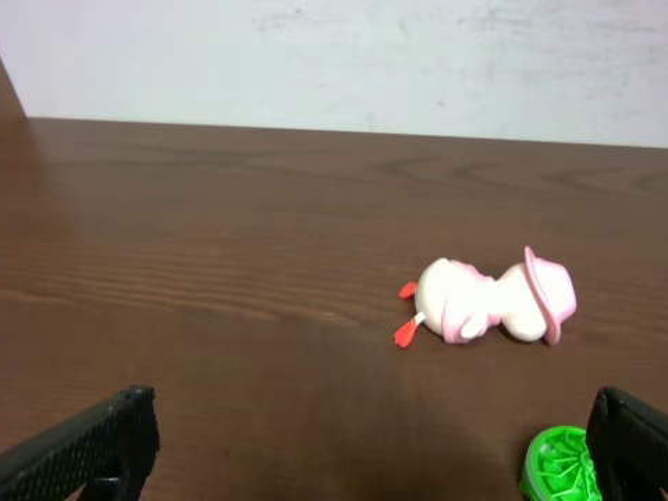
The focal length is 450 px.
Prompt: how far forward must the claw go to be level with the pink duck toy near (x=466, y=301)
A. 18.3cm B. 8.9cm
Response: A. 18.3cm

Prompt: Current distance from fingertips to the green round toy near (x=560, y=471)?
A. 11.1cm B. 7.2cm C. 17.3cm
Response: C. 17.3cm

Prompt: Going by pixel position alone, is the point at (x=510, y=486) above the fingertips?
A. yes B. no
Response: B. no

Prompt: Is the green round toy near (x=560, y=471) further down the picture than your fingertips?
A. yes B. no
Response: A. yes

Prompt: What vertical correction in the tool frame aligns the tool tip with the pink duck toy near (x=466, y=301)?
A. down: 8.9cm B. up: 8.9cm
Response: A. down: 8.9cm

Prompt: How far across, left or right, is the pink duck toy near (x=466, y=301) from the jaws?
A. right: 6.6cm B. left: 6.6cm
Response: A. right: 6.6cm

